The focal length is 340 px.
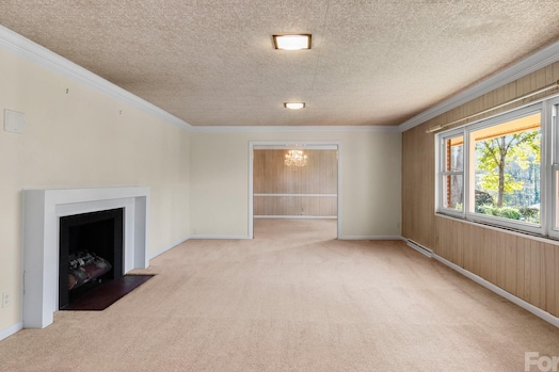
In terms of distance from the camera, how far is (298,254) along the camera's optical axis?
217 inches

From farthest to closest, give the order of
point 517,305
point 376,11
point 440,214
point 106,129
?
point 440,214 → point 106,129 → point 517,305 → point 376,11

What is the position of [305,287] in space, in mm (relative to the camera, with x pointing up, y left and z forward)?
(-1141, -300, 3764)

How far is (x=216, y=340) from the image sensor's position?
8.28ft

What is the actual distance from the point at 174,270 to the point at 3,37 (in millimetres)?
3021

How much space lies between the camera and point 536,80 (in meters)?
2.93

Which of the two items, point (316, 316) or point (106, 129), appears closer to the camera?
point (316, 316)

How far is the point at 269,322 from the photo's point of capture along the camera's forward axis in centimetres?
282

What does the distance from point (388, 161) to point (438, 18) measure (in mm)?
4678

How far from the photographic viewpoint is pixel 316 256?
536 centimetres

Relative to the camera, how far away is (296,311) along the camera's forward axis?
3.05m

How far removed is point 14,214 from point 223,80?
2260mm

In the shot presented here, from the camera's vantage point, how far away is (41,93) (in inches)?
117

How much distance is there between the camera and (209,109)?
5238mm

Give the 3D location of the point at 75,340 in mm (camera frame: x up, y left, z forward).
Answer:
(-1160, 1525, 2580)

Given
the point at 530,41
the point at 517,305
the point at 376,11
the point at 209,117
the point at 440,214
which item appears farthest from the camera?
the point at 209,117

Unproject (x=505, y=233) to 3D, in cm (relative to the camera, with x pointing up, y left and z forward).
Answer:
(-49, -233, 336)

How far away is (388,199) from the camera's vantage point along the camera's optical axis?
6772 mm

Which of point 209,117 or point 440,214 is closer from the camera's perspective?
point 440,214

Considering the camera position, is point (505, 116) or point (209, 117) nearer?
point (505, 116)

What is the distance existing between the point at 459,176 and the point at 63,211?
4.70 meters

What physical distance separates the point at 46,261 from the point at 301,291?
235cm

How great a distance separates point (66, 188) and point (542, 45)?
4385mm
